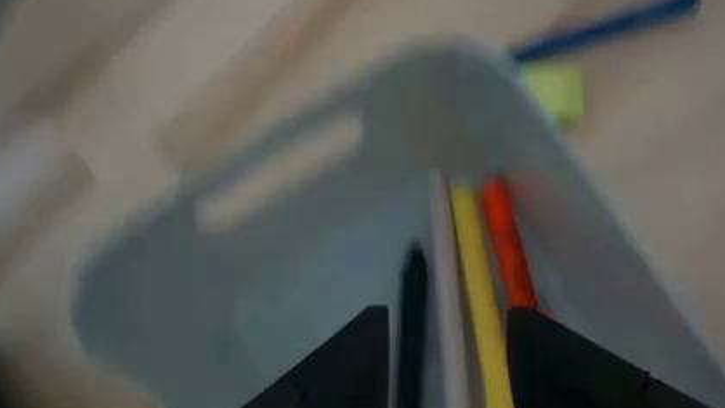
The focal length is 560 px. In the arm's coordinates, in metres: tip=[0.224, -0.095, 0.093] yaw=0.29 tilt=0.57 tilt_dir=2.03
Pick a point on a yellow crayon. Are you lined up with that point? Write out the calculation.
Yellow crayon: at (493, 353)
Spot straight below the gripper: (463, 347)
Gap right in the image ≈ 0.010 m
Gap up in the image ≈ -0.003 m
Image right, in the arm's axes = (cos(yaw), sin(yaw)) = (cos(0.29), sin(0.29)) = (0.958, 0.286)
Image up, in the arm's axes = (-sin(yaw), cos(yaw)) = (-0.286, 0.958)
Move = gap right × image right + gap up × image up = 0.010 × (0.958, 0.286) + (-0.003) × (-0.286, 0.958) = (0.010, 0.000) m
Target = tip + move = (0.224, -0.095) + (0.010, 0.000) = (0.234, -0.095) m
Distance to move = √(0.010² + 0.000²) = 0.010 m
Lined up (within 0.02 m)? 0.010 < 0.02, so yes
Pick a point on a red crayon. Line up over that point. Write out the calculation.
Red crayon: at (502, 250)
Spot straight below the gripper: (463, 347)
Gap right in the image ≈ 0.014 m
Gap up in the image ≈ 0.033 m
Image right, in the arm's axes = (cos(yaw), sin(yaw)) = (cos(0.29), sin(0.29)) = (0.958, 0.286)
Image up, in the arm's axes = (-sin(yaw), cos(yaw)) = (-0.286, 0.958)
Move = gap right × image right + gap up × image up = 0.014 × (0.958, 0.286) + 0.033 × (-0.286, 0.958) = (0.004, 0.036) m
Target = tip + move = (0.224, -0.095) + (0.004, 0.036) = (0.228, -0.059) m
Distance to move = √(0.004² + 0.036²) = 0.036 m
Lined up already (within 0.02 m)? 0.036 ≥ 0.02, so no
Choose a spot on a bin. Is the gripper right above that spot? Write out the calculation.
Bin: at (262, 250)
Spot straight below the gripper: (463, 347)
Gap right in the image ≈ -0.073 m
Gap up in the image ≈ 0.034 m
Image right, in the arm's axes = (cos(yaw), sin(yaw)) = (cos(0.29), sin(0.29)) = (0.958, 0.286)
Image up, in the arm's axes = (-sin(yaw), cos(yaw)) = (-0.286, 0.958)
Move = gap right × image right + gap up × image up = -0.073 × (0.958, 0.286) + 0.034 × (-0.286, 0.958) = (-0.080, 0.012) m
Target = tip + move = (0.224, -0.095) + (-0.080, 0.012) = (0.144, -0.083) m
Distance to move = √((-0.080)² + 0.012²) = 0.081 m
Lined up (within 0.02 m)? 0.081 ≥ 0.02, so no
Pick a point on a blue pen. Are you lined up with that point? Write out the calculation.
Blue pen: at (607, 25)
Spot straight below the gripper: (463, 347)
Gap right in the image ≈ 0.059 m
Gap up in the image ≈ 0.124 m
Image right, in the arm's axes = (cos(yaw), sin(yaw)) = (cos(0.29), sin(0.29)) = (0.958, 0.286)
Image up, in the arm's axes = (-sin(yaw), cos(yaw)) = (-0.286, 0.958)
Move = gap right × image right + gap up × image up = 0.059 × (0.958, 0.286) + 0.124 × (-0.286, 0.958) = (0.021, 0.136) m
Target = tip + move = (0.224, -0.095) + (0.021, 0.136) = (0.245, 0.041) m
Distance to move = √(0.021² + 0.136²) = 0.138 m
Lined up (within 0.02 m)? 0.138 ≥ 0.02, so no
